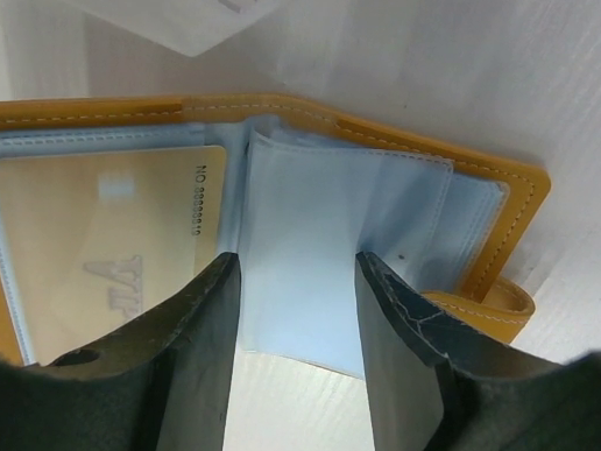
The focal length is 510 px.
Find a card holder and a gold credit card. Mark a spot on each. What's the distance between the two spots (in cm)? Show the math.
Card holder: pixel (330, 185), depth ≈ 13.9 cm
Gold credit card: pixel (106, 213), depth ≈ 13.2 cm
Offset across the image ≈ 6.0 cm
Depth offset = 13.9 − 13.2 = 0.7 cm
Distance = √(offset across the image² + depth offset²) = √(6.0² + 0.7²) = 6.0 cm
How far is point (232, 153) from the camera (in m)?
0.135
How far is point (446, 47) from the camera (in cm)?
11.9
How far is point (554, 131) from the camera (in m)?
0.126
